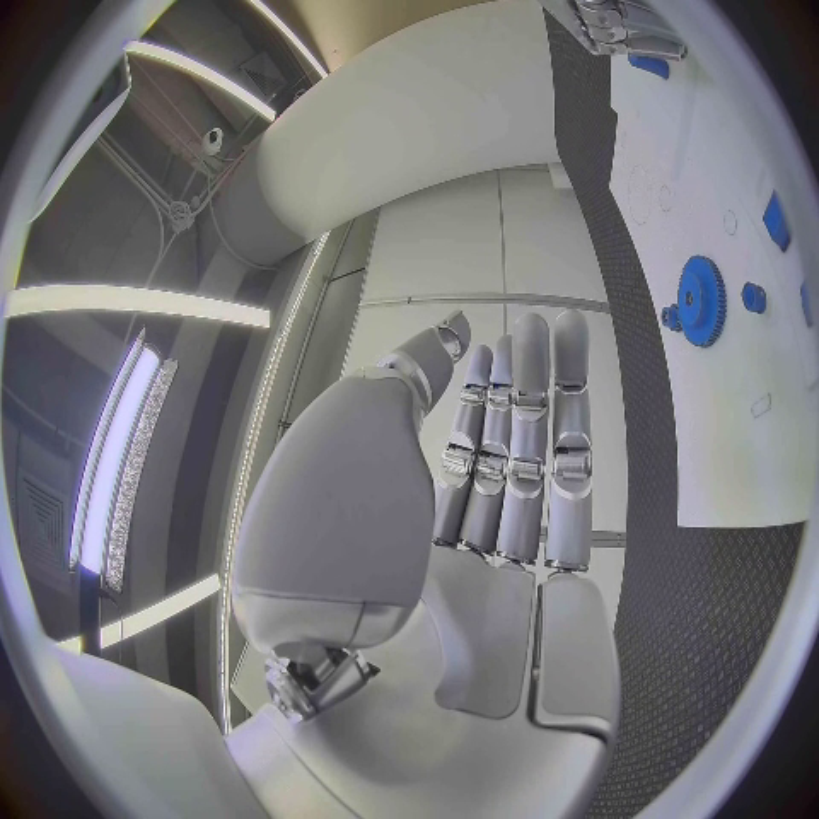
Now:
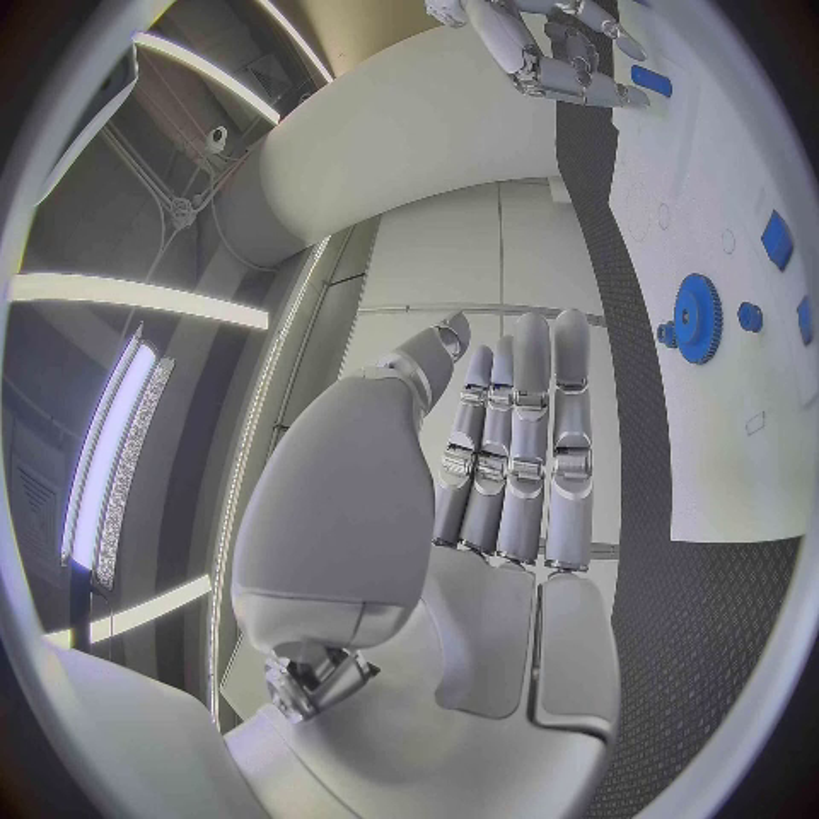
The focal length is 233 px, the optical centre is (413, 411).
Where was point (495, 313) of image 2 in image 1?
[498, 302]
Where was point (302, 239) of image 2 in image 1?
[302, 236]
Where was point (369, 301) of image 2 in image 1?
[370, 294]
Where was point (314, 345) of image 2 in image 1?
[317, 341]
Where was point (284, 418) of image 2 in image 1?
[288, 417]
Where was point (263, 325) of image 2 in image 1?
[265, 323]
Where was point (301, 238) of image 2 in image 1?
[300, 234]
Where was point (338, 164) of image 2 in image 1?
[335, 159]
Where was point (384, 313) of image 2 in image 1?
[386, 306]
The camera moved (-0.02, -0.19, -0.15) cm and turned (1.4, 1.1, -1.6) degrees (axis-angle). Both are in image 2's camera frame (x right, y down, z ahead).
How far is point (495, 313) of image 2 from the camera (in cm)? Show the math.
Same point in image 1: (498, 302)
Lens distortion: too large to triangulate
Depth by eye ≈ 106.1 cm
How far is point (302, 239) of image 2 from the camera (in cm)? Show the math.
Same point in image 1: (302, 236)
Lens distortion: too large to triangulate
Depth by eye ≈ 146.2 cm
